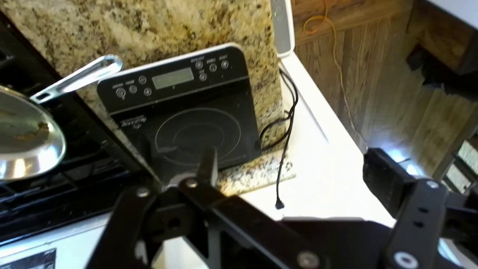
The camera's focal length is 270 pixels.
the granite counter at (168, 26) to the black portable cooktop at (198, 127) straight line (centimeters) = 21.6
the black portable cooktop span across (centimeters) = 28.5
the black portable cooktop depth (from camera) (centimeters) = 61.6
